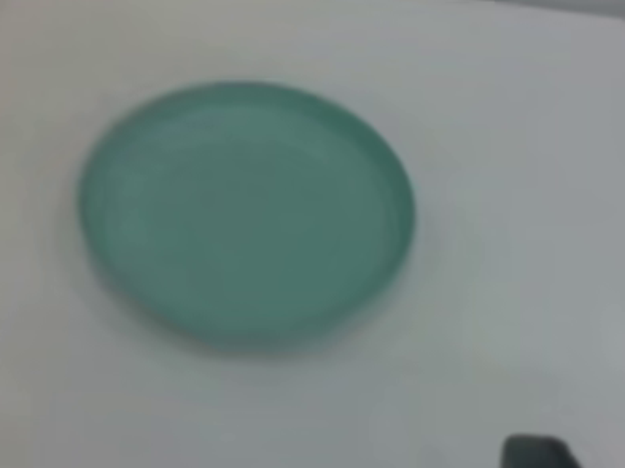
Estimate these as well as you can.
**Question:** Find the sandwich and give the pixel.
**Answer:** I can't answer that: there isn't a sandwich in the photo.

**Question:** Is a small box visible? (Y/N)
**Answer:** N.

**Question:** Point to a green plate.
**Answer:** 248,214

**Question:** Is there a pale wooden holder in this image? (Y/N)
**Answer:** N.

